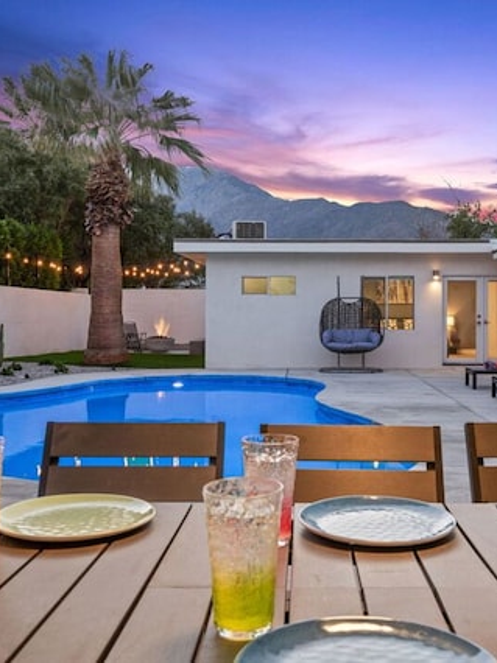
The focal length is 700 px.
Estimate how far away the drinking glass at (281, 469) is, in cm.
136.8
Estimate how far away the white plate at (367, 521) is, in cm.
153.1
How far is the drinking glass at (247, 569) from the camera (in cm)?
96.7
